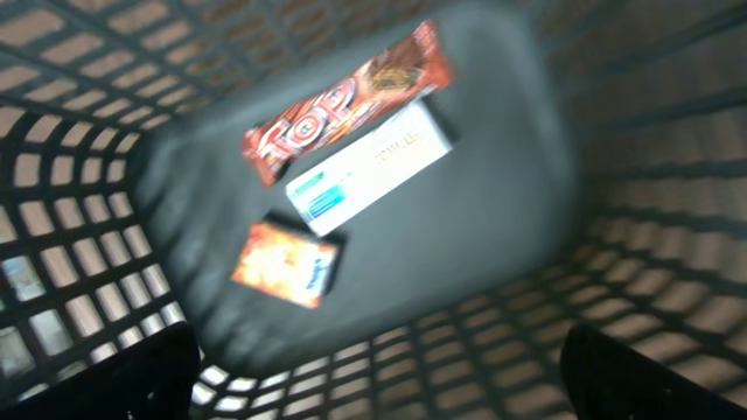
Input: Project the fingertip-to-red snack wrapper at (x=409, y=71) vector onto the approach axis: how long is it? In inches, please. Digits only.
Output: 10
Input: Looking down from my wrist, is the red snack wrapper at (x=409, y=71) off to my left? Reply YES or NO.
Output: NO
